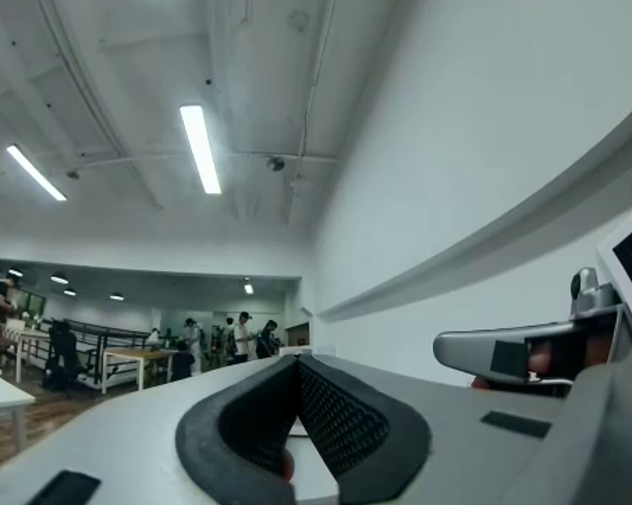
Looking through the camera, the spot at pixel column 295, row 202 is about 3.12 metres away.
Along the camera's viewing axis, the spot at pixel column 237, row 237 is 3.41 metres out.
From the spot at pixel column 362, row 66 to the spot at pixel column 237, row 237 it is 2.96 metres.
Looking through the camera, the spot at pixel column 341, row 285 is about 2.13 metres away.
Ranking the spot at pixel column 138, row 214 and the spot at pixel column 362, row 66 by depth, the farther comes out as the spot at pixel column 138, row 214.
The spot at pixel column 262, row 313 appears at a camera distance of 5.12 metres.
